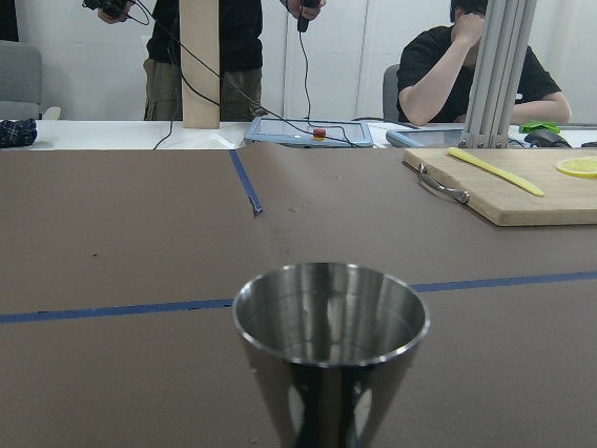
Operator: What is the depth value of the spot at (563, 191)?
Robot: Around 55.3 cm
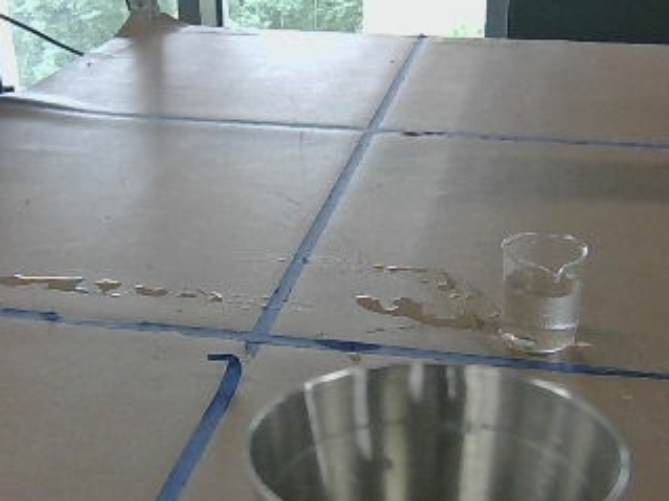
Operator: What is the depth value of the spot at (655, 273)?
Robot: Around 66.6 cm
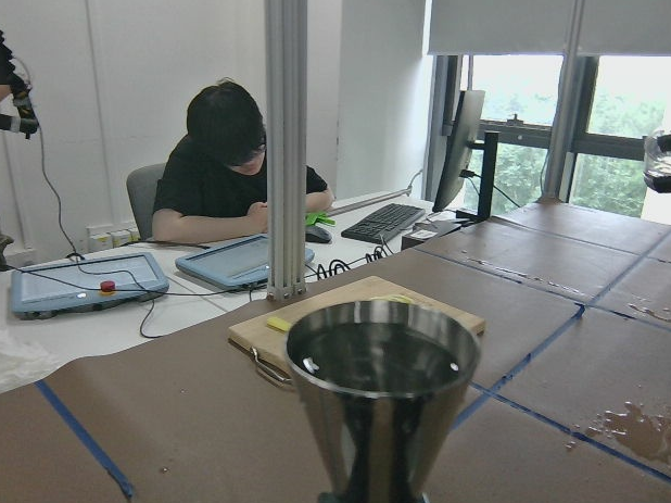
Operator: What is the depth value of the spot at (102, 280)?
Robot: Around 108.8 cm
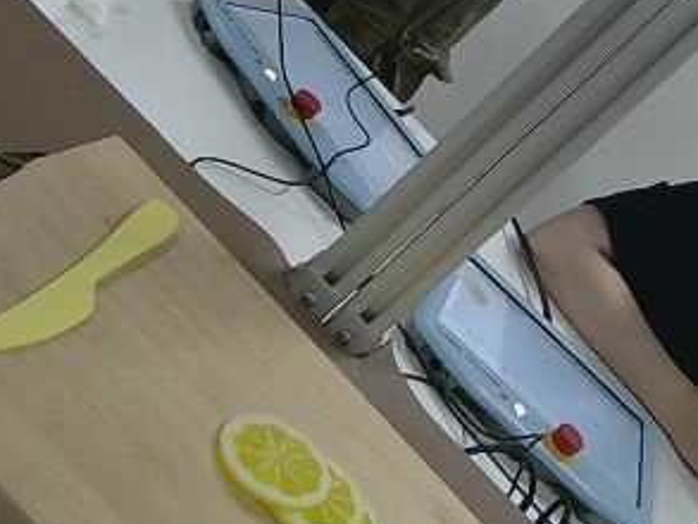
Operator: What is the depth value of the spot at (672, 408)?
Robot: Around 120.0 cm
